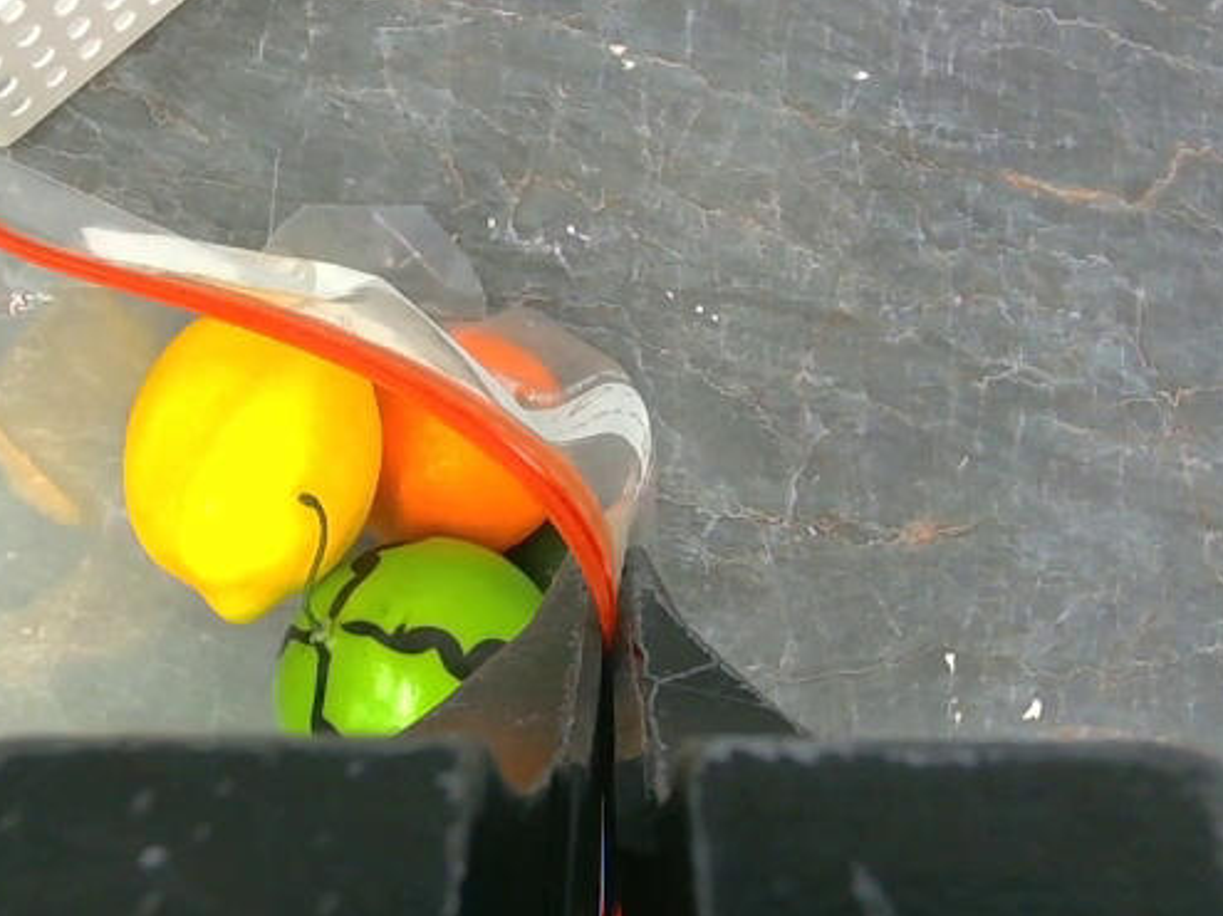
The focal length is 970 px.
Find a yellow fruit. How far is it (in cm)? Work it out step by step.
Location: (243, 422)
Opposite edges: (126, 432), (362, 522)
Span in the image = √((362 - 126)² + (522 - 432)²) = 253 px
Actual span ≈ 6.3 cm
Distance = focal length · actual span / span in the image = 970 · 6.3 / 253 = 24.2 cm
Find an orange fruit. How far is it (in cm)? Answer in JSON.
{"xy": [441, 488], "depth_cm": 28.6}
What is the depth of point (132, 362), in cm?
33.6
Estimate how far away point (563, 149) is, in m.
0.383
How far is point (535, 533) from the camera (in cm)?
31.5
